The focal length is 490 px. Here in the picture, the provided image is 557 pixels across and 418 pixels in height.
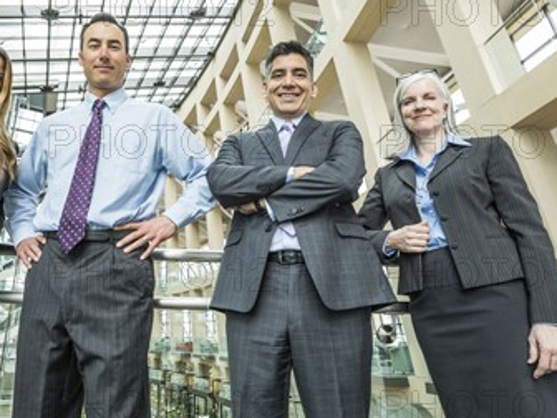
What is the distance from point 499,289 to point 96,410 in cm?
145

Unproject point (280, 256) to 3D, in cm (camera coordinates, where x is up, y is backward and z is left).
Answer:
(-17, -184, 0)

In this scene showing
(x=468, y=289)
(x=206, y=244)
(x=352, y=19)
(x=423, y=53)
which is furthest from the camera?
(x=206, y=244)

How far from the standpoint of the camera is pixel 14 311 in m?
2.18

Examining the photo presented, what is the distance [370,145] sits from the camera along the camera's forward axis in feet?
31.6

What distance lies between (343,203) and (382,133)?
26.3 ft

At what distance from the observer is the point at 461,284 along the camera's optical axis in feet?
6.32

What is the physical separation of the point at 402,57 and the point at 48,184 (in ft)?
39.0

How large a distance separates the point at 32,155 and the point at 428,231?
1678 mm

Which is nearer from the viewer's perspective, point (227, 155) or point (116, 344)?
point (116, 344)

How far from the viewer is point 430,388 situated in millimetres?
2667

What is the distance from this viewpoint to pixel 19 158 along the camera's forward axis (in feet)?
6.73

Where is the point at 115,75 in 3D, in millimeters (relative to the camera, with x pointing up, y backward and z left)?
(579, -2016, 709)

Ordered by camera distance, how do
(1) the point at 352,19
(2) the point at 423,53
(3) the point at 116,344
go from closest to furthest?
1. (3) the point at 116,344
2. (1) the point at 352,19
3. (2) the point at 423,53

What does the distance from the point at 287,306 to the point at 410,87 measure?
1.18m

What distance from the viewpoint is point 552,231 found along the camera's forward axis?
6.17m

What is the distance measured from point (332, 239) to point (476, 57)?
6.15 metres

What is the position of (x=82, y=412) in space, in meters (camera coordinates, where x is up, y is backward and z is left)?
(-0.74, -1.73, 0.72)

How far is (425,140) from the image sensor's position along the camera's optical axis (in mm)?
2314

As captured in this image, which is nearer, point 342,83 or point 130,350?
point 130,350

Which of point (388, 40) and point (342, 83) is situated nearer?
point (342, 83)

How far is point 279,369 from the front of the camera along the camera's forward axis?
67.6 inches

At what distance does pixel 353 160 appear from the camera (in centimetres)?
200
